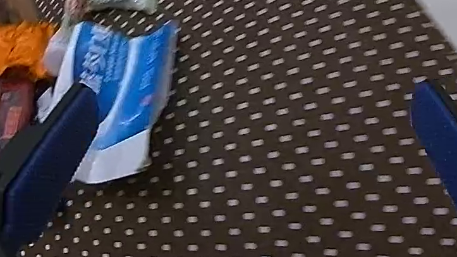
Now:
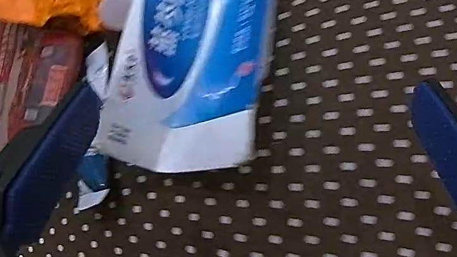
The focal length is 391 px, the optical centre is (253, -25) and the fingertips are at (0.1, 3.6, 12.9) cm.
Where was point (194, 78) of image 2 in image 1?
[115, 111]
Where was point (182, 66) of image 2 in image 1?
[106, 102]
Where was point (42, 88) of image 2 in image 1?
[2, 125]
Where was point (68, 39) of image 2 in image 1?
[22, 85]
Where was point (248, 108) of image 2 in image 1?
[144, 130]
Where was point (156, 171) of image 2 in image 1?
[89, 183]
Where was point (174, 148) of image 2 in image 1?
[100, 165]
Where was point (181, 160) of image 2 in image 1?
[103, 173]
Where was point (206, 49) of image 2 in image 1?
[124, 88]
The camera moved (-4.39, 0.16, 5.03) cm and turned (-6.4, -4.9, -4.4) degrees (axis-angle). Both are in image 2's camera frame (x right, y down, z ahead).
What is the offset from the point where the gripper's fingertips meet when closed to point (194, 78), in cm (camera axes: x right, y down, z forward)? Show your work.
Match in image 1: (115, 111)
Lens distortion: too large to triangulate
Depth ≈ 19.4 cm
Right of the camera ≈ -3.0 cm
Down from the camera ≈ 5.3 cm
From the fingertips = (right, down, depth) - fingertips = (-3.0, 5.3, 19.4) - (0.1, 3.6, 12.9) = (-3.1, 1.7, 6.5) cm
Between the fingers? no
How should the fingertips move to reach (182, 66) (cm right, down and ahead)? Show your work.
Match in image 1: (106, 102)
Lens distortion: too large to triangulate
Depth ≈ 19.6 cm
Right of the camera ≈ -3.7 cm
Down from the camera ≈ 4.7 cm
From the fingertips = (right, down, depth) - fingertips = (-3.7, 4.7, 19.6) - (0.1, 3.6, 12.9) = (-3.8, 1.1, 6.7) cm
Between the fingers? no
